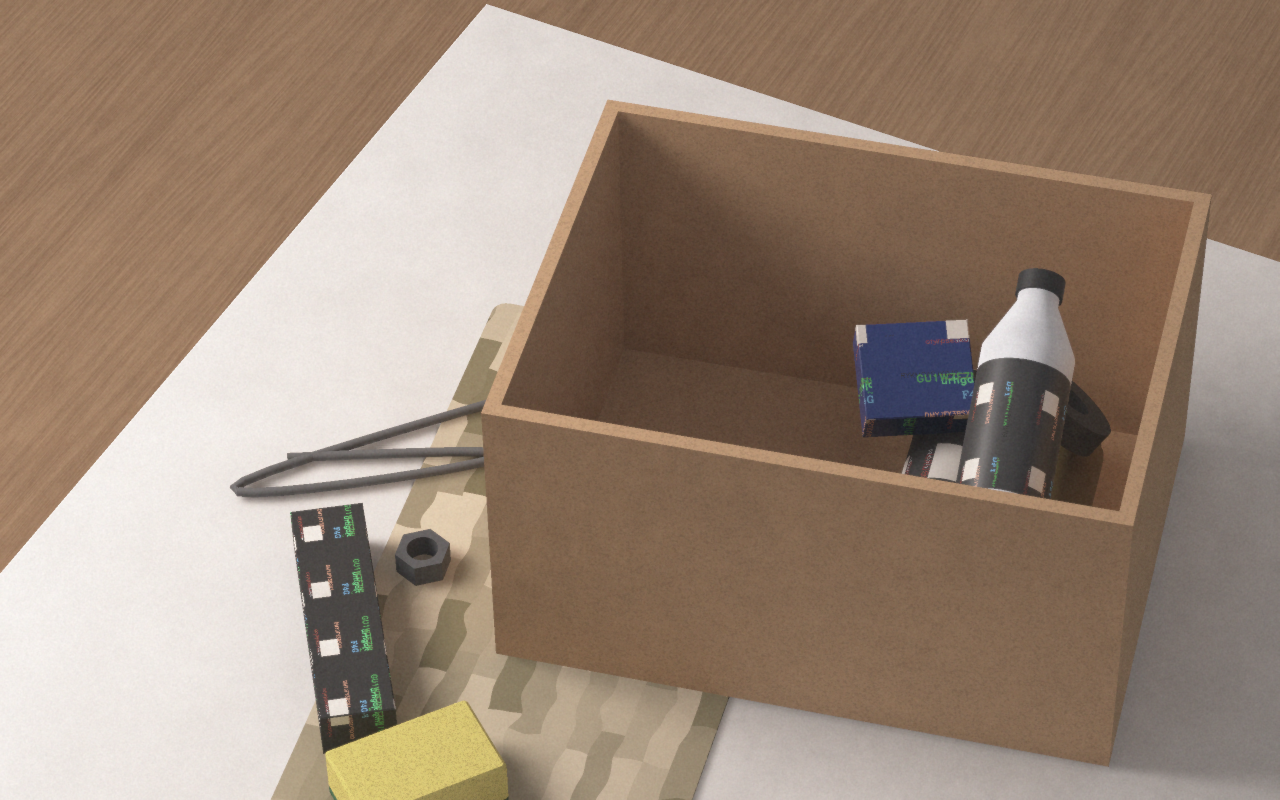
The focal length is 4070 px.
What's the depth of the nut @ (423,547) in this frame?
Answer: ~2.69 metres.
What's the depth of the box @ (342,624) in this frame?
Answer: ~2.60 metres.
What's the depth of the spot at pixel (98,570) in this frame?
Answer: ~2.69 metres.
What's the depth of the spot at pixel (522,507) in this frame?
Answer: ~2.53 metres.
